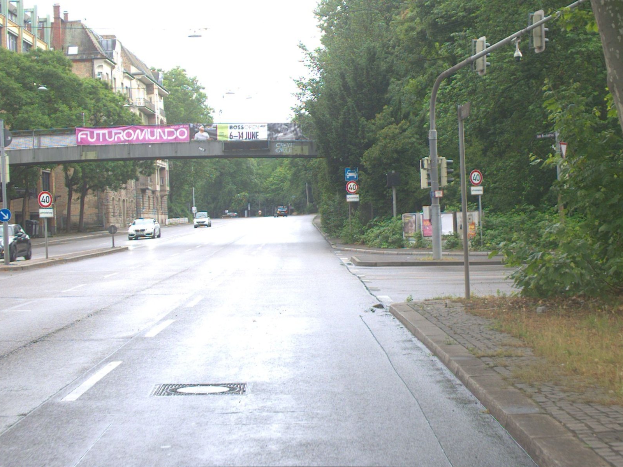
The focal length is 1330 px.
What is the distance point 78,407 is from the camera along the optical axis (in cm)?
1076

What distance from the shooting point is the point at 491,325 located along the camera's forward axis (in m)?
16.6

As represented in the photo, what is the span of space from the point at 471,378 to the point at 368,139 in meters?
47.9

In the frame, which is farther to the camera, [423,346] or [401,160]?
[401,160]

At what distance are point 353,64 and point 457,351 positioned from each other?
53.5 meters

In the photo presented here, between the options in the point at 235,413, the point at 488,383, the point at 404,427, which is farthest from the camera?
the point at 488,383

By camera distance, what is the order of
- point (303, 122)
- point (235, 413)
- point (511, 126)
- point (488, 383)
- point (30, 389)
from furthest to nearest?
point (303, 122) > point (511, 126) > point (30, 389) > point (488, 383) > point (235, 413)

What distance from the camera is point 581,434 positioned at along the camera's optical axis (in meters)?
8.57

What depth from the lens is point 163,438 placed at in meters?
9.33

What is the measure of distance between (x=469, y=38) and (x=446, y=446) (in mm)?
57301

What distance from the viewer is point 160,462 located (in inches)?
331

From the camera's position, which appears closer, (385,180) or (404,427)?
(404,427)

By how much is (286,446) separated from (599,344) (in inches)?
226

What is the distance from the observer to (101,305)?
2388 cm

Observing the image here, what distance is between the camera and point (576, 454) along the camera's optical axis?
25.6ft

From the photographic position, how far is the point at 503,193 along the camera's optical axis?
55.7 m

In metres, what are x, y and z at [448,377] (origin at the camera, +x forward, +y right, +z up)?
(12.29, 1.26, -1.32)

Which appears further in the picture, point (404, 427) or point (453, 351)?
point (453, 351)

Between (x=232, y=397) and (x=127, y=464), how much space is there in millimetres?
3194

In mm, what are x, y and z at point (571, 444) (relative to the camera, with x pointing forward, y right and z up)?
(8233, 1601, -1288)

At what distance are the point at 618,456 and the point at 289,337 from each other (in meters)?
9.24

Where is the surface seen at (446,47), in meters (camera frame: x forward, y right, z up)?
(70.73, 7.17, 9.77)

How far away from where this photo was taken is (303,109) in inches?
2738
